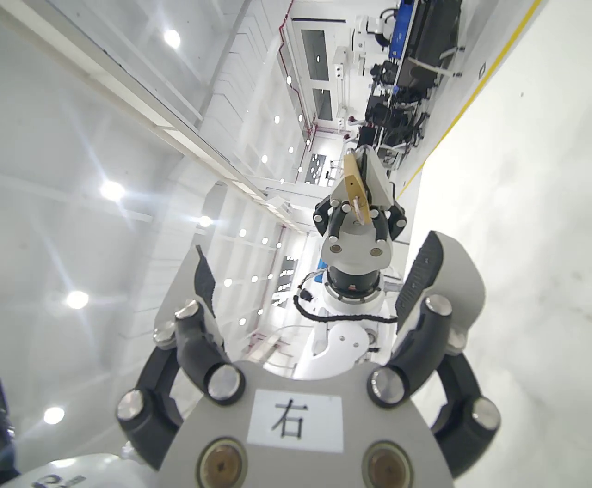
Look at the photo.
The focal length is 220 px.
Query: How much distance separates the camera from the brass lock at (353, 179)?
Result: 0.19 meters.
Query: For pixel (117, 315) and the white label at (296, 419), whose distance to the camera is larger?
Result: Pixel (117, 315).
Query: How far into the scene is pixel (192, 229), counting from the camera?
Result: 4.61 meters.
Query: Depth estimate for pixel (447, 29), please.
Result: 2.43 meters.
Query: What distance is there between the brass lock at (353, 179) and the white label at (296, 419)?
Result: 0.16 meters.
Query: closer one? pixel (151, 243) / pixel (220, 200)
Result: Pixel (151, 243).
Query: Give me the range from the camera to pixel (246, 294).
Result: 6.64 meters.
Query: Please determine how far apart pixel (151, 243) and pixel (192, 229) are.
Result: 0.93 meters.
